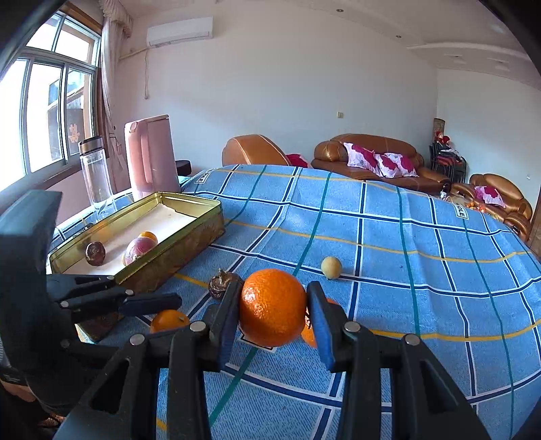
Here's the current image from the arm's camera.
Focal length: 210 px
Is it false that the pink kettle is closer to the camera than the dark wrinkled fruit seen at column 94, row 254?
yes
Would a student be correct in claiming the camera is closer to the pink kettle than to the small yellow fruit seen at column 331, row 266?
no
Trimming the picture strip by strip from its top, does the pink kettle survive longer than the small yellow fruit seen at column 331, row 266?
no
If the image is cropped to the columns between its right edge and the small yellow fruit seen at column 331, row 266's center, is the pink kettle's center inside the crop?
no
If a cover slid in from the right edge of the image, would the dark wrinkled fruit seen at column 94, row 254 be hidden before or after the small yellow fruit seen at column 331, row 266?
after
